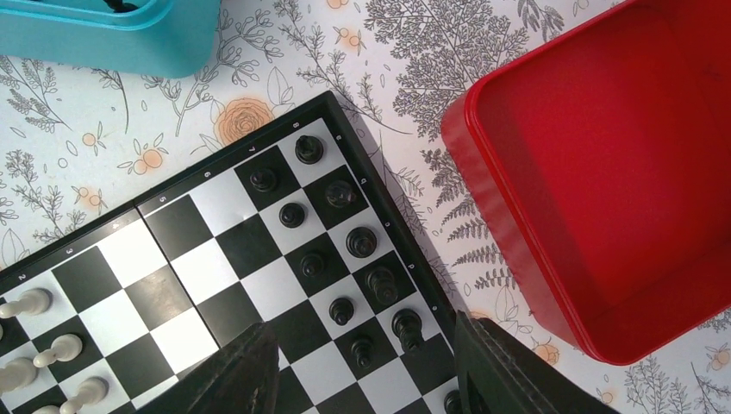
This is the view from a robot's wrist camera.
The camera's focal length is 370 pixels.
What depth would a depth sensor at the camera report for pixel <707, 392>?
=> 10.8 inches
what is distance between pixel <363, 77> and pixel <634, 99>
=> 7.6 inches
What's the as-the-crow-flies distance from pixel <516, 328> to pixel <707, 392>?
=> 6.2 inches
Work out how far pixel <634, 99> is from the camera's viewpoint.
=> 10.3 inches
